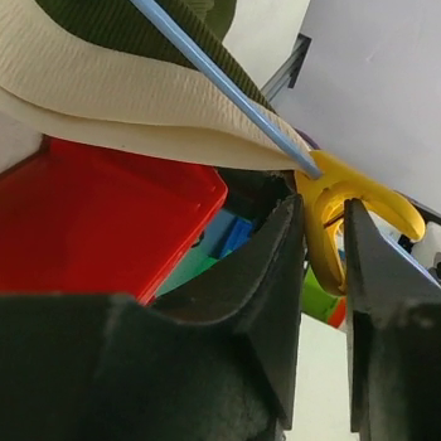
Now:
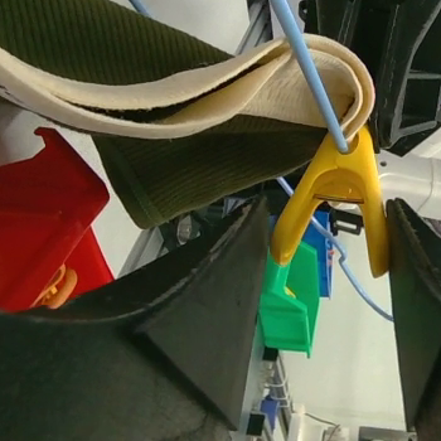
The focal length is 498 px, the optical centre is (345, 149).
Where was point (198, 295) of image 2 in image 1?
on the gripper
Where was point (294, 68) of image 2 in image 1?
moved
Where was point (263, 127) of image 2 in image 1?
moved
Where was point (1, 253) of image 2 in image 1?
[148, 222]
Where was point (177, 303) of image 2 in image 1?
on the gripper
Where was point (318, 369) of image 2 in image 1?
hidden
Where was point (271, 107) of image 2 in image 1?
moved
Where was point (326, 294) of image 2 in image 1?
hidden
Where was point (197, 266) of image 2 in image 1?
on the gripper
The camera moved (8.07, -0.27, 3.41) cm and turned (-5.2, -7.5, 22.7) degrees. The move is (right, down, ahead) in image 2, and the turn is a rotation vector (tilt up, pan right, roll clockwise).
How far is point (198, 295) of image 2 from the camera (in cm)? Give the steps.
In image 1: it moves with the camera, so can't triangulate
Estimated depth ≈ 7.8 cm
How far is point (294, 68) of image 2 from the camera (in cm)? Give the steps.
In image 1: it moved, so can't triangulate
Estimated depth ≈ 14.1 cm
